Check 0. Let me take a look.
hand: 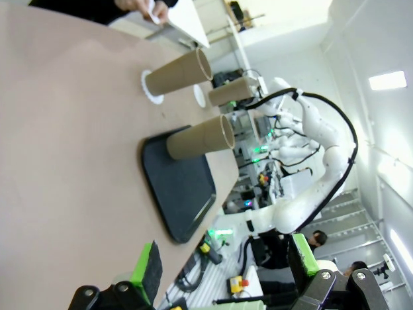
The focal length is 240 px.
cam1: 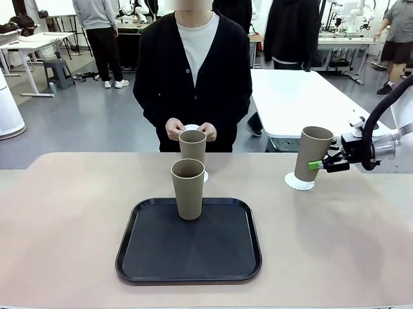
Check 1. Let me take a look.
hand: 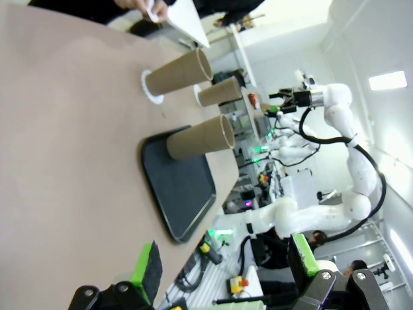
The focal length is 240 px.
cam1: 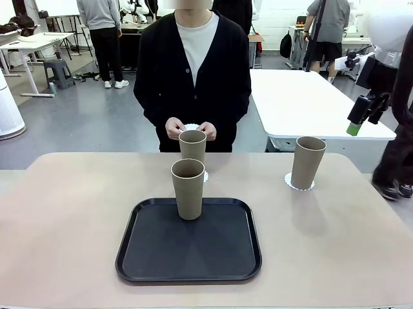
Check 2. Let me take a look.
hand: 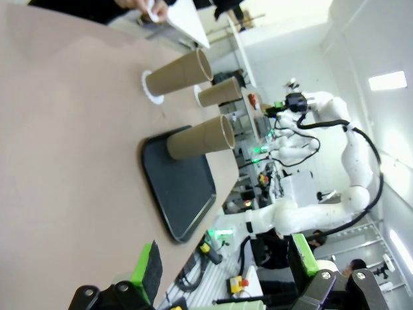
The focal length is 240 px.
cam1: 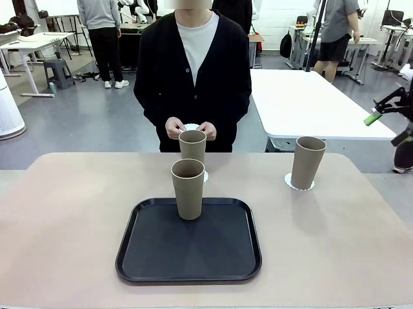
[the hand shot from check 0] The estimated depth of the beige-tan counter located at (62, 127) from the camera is 0.33m.
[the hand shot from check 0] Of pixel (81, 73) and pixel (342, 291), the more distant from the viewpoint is pixel (81, 73).
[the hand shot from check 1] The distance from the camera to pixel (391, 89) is 2.50m.
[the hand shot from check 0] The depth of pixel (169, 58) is 0.77m.
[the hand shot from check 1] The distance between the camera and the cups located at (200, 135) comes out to 0.57m.
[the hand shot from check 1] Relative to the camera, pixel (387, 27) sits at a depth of 2.01m.
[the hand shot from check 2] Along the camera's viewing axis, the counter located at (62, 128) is 0.33m out.
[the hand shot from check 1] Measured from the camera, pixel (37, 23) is 0.29m away.
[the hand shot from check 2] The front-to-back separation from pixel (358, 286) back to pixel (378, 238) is 3.26m.
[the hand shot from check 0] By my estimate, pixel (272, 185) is 2.66m from the camera.
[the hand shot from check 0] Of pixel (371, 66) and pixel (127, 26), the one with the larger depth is pixel (371, 66).
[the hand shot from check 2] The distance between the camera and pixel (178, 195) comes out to 0.61m.
